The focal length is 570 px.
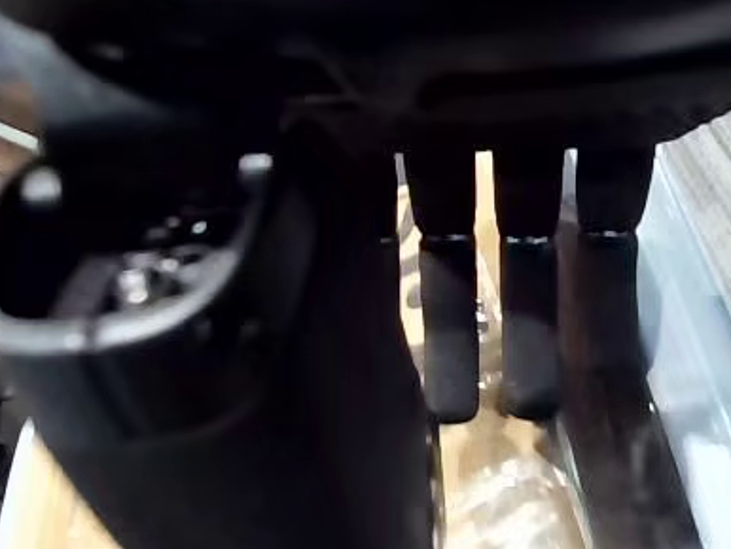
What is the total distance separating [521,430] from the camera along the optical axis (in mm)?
168

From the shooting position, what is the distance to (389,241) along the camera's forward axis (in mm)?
84

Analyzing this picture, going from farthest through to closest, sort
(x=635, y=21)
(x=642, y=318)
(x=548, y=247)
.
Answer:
(x=642, y=318) > (x=548, y=247) > (x=635, y=21)

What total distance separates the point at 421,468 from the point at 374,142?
0.168 feet

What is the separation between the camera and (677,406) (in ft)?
0.479

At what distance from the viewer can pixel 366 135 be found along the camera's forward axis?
64 mm

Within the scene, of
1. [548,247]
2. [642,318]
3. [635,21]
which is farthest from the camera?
[642,318]

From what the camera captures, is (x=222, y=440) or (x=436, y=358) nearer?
(x=222, y=440)

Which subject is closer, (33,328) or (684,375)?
(33,328)

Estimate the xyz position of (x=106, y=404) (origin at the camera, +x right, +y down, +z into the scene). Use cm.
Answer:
(-2.0, 1.0, 4.9)

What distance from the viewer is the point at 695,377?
0.143 m

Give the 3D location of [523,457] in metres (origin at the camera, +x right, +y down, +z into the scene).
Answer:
(0.047, 0.054, 0.165)

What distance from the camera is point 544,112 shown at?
0.058 metres

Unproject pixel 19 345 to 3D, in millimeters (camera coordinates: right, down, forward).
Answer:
(-26, 5, 47)

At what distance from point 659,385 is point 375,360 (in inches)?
4.45

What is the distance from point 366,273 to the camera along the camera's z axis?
0.234 ft

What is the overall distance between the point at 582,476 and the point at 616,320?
45 millimetres

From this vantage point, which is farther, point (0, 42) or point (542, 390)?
point (542, 390)

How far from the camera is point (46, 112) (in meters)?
0.056

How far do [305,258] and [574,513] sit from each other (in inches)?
5.24

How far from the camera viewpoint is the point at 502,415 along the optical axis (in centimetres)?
16.5

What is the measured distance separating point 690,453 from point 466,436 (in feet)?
0.199
